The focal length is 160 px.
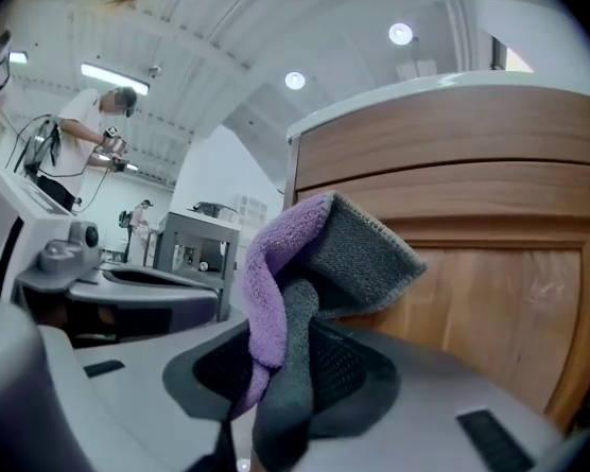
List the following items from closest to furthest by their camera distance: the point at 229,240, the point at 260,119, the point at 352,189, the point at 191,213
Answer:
the point at 352,189 → the point at 191,213 → the point at 229,240 → the point at 260,119

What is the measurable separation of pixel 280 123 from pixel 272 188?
2.598m

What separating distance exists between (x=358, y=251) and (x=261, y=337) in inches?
2.83

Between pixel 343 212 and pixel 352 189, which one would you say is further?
pixel 352 189

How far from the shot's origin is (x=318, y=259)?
0.319ft

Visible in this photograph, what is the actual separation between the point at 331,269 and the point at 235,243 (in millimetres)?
830

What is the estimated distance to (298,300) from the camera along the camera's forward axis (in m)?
0.095

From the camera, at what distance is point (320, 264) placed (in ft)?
0.321

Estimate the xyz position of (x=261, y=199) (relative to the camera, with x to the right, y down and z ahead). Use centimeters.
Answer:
(-91.7, -100.0, 428.1)

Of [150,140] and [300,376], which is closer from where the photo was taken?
[300,376]

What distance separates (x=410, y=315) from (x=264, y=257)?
94mm

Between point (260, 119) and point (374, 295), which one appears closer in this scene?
point (374, 295)

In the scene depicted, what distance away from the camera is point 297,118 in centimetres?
472.3

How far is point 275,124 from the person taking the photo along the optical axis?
5.041m

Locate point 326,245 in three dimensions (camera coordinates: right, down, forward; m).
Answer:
(0.019, 0.006, 0.095)

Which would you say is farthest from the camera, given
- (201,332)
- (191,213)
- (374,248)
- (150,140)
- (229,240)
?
(150,140)

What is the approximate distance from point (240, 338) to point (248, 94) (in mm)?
2455

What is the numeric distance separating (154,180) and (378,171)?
6.087 m

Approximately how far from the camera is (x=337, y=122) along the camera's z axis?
0.441 ft

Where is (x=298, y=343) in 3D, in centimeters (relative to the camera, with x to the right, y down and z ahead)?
(0.3, 6.2, 8.2)

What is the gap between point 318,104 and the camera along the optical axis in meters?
4.121

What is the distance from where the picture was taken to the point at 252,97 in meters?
3.879

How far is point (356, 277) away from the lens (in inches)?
3.84
